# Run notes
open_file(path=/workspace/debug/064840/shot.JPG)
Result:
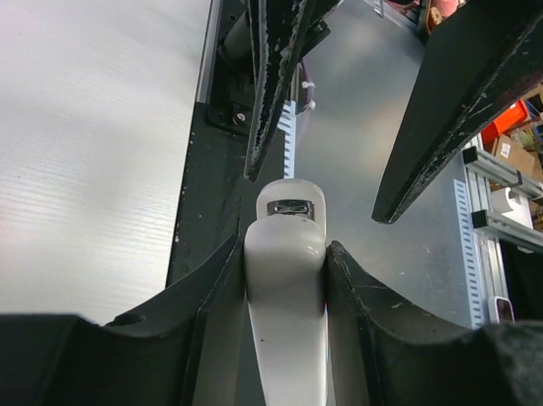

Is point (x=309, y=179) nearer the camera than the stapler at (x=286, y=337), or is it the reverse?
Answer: stapler at (x=286, y=337)
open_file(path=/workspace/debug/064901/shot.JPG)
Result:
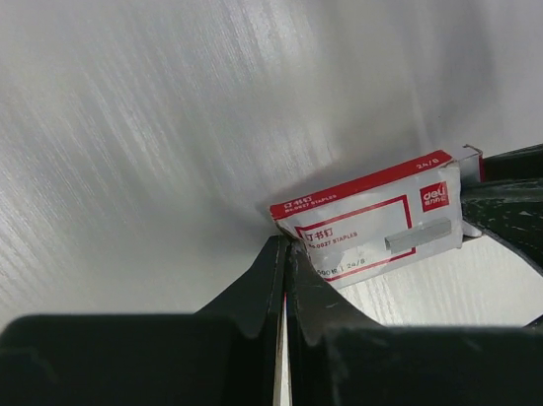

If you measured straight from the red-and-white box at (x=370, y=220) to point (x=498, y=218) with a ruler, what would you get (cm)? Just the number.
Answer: 4.3
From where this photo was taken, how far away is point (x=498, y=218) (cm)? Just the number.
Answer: 13.0
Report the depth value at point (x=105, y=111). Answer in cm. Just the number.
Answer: 11.5
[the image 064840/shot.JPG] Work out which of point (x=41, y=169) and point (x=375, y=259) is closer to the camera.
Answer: point (x=41, y=169)
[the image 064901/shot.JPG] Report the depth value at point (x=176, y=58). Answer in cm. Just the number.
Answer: 11.6
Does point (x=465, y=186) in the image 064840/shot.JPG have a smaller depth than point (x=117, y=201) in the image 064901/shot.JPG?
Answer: No
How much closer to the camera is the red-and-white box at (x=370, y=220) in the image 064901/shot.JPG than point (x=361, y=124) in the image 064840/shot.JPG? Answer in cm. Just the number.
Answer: 42.6
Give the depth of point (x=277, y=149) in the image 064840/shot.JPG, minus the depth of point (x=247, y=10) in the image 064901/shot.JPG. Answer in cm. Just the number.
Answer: 33.3
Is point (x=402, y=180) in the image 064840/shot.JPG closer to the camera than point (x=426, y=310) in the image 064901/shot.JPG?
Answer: Yes
